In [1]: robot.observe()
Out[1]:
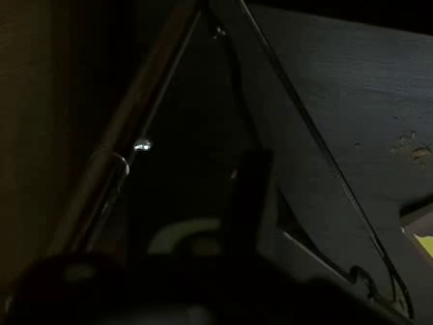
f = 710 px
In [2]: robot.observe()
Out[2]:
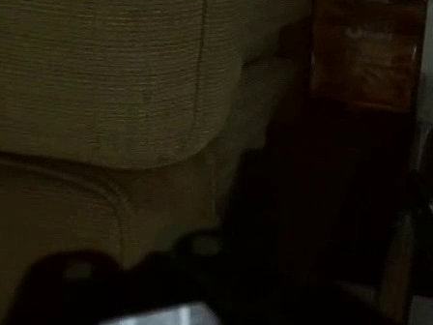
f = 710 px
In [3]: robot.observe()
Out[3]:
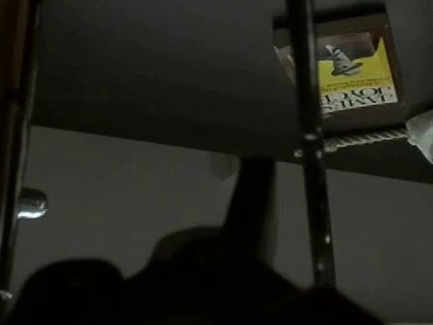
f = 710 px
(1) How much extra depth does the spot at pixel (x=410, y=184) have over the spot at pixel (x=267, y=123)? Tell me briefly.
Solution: The gap is 22.9 inches.
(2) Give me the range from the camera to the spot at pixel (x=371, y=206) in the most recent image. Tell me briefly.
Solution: 53.7 inches.
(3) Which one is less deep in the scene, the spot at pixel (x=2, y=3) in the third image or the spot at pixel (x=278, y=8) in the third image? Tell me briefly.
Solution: The spot at pixel (x=2, y=3) in the third image.
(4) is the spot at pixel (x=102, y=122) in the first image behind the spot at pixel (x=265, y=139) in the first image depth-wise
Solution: Yes
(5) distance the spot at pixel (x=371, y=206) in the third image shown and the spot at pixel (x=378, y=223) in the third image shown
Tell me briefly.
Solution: Close to 1.3 inches.
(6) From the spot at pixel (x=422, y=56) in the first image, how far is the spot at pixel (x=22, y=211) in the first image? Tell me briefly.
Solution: 22.1 inches or so.
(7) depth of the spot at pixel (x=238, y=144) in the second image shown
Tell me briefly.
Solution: That's 29.2 inches.
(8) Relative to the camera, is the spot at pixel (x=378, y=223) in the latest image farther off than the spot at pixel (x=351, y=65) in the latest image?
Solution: Yes
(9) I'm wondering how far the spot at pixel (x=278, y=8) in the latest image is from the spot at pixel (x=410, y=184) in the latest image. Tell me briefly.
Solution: 35.4 inches
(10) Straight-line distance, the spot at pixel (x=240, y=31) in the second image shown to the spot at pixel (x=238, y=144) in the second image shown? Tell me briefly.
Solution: I'd say 7.6 inches.
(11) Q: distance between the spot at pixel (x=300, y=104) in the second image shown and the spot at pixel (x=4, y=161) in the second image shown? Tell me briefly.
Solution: Looks like 17.3 inches.
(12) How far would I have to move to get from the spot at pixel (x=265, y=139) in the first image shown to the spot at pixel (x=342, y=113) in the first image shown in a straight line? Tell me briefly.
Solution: The distance is about 3.7 inches.
